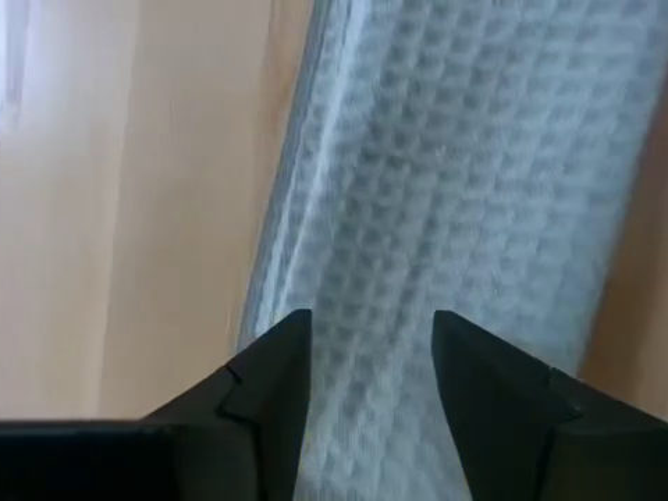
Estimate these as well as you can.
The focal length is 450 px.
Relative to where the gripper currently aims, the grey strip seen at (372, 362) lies 0 mm left and 19 mm down.
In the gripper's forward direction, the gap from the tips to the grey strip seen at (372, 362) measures 15 mm.
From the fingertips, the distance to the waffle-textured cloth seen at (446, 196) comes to 44 mm.
